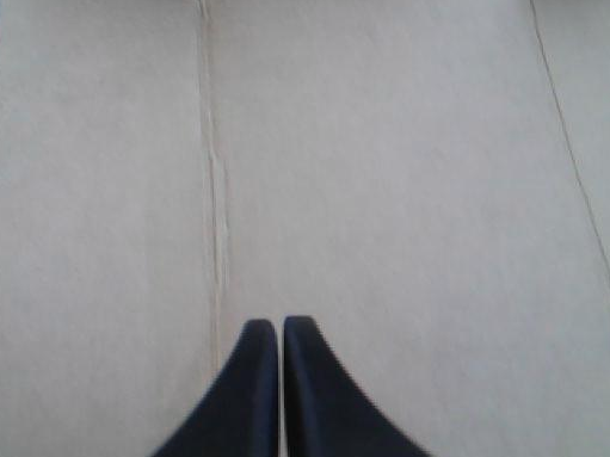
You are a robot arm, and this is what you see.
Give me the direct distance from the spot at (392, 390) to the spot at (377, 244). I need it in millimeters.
65 mm.
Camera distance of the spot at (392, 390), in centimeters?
26 cm.
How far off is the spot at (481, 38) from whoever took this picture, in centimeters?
31 cm.
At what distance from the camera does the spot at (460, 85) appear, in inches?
12 in.
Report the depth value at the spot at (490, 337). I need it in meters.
0.27 m.
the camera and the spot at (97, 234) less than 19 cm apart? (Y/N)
N.
